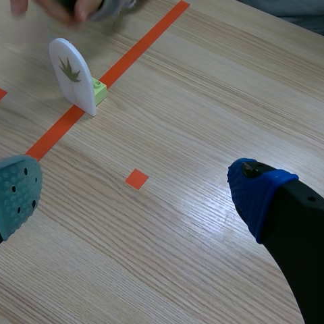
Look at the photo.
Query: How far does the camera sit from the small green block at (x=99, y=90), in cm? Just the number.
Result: 33.2
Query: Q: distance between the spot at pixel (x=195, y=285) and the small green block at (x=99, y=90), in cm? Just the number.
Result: 25.1
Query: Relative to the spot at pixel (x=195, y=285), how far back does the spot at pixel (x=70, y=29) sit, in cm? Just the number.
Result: 15.0
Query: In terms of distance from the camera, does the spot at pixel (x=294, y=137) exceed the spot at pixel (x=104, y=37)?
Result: No.
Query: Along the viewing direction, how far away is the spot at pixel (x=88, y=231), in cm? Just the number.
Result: 27.2
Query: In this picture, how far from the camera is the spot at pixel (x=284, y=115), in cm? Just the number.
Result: 36.5
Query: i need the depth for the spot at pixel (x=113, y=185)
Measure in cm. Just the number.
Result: 29.7
